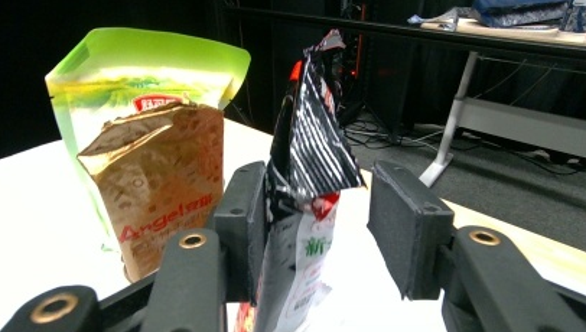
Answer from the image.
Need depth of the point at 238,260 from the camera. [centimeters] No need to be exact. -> 7 centimeters
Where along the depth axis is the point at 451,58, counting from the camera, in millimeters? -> 1740 millimeters
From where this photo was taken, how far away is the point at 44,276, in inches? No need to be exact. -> 11 inches
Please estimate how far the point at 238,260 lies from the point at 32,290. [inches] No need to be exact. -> 12 inches
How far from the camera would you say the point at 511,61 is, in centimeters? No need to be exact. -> 149 centimeters
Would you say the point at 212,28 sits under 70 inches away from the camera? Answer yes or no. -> yes
